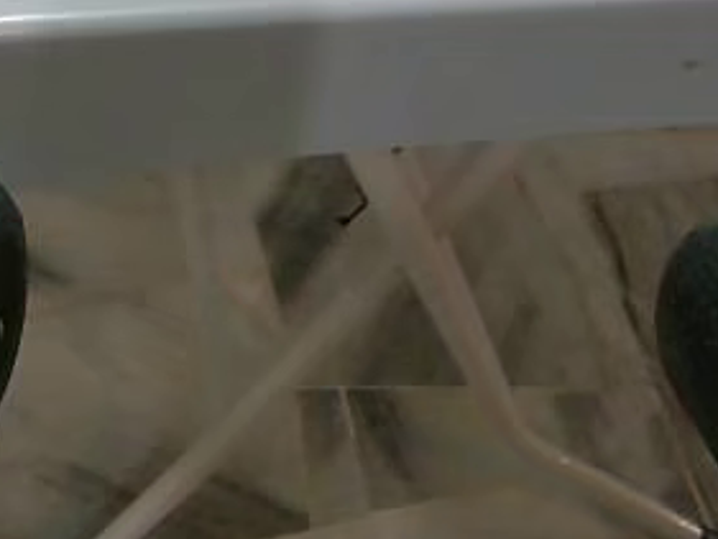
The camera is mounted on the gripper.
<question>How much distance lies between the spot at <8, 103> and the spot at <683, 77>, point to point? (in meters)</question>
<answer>Roughly 0.142 meters in a straight line.</answer>
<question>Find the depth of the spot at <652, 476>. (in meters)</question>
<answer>Maybe 0.976 meters.</answer>
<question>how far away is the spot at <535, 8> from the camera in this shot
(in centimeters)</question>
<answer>Approximately 20.9 centimeters.</answer>
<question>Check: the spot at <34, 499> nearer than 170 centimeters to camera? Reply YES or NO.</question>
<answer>YES</answer>
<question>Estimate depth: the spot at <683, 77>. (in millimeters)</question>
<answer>Looks like 229 millimeters.</answer>
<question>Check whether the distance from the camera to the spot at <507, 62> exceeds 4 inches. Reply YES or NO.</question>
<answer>YES</answer>
